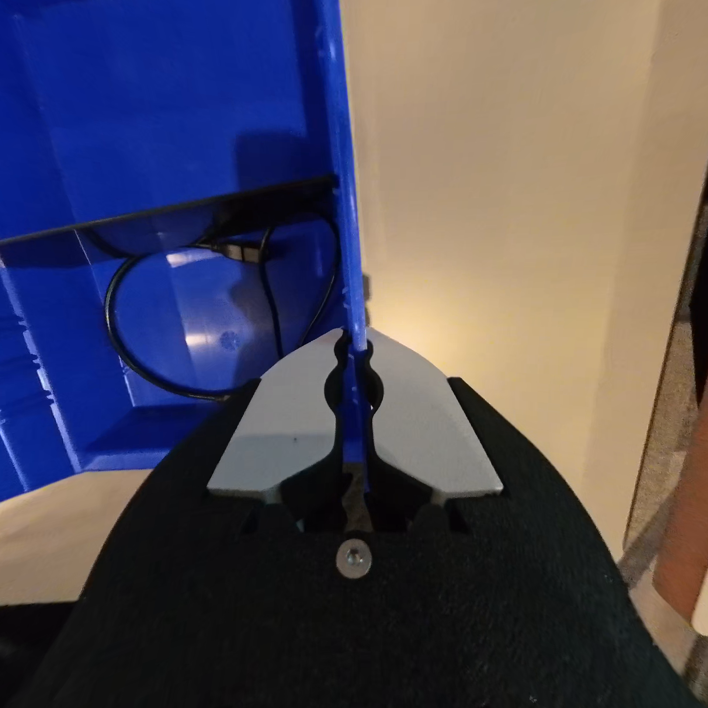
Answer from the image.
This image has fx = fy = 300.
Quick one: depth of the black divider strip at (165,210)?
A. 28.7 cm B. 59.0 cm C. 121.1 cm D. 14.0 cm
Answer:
D
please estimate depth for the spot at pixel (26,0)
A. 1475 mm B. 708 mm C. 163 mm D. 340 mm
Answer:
C
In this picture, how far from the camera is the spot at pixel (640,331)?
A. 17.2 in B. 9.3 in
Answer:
B
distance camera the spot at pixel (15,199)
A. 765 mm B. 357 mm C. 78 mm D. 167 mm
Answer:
D
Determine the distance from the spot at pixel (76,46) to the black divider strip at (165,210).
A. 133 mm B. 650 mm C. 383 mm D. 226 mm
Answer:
A
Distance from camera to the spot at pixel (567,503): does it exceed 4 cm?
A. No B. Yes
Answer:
B
